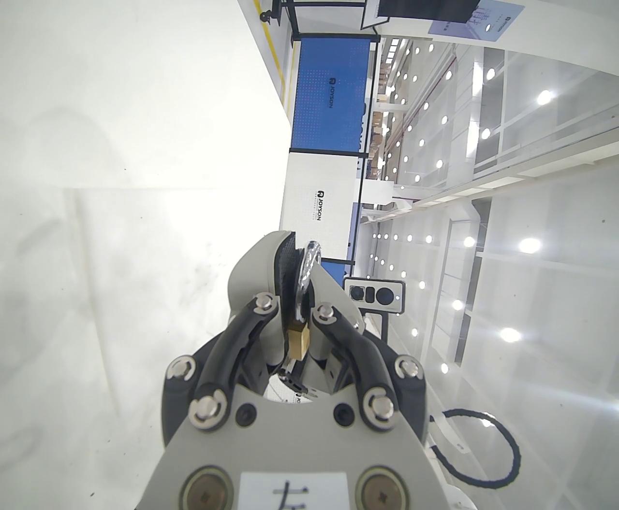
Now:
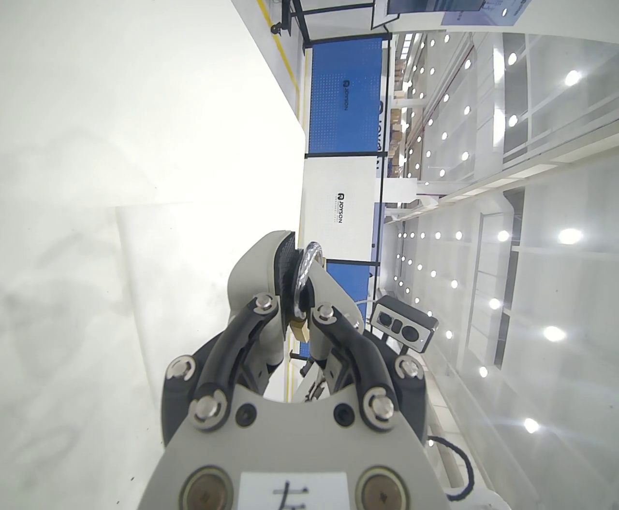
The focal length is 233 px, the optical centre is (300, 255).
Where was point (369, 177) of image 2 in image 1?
[349, 176]
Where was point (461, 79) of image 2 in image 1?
[441, 89]
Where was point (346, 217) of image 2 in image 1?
[325, 214]
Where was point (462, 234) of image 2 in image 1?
[432, 238]
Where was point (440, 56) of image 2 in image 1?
[423, 64]
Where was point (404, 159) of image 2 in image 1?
[383, 162]
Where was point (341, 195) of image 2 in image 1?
[321, 192]
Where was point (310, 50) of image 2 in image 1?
[298, 43]
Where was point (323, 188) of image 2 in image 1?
[304, 184]
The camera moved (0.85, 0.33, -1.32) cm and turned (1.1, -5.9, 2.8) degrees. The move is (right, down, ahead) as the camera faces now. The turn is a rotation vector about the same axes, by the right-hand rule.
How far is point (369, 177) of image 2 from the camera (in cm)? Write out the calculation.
Same point in image 1: (349, 176)
Lens distortion: small
Corrected for the turn = (349, 176) rotated by (-1.1, 5.9, -2.8) degrees = (370, 176)
Disparity in x = 370 - 369 = 1 px, too small to triangulate
Depth by eye ~ 302.9 cm
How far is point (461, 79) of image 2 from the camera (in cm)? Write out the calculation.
Same point in image 1: (441, 89)
Lens distortion: too large to triangulate
Depth by eye ~ 592.4 cm
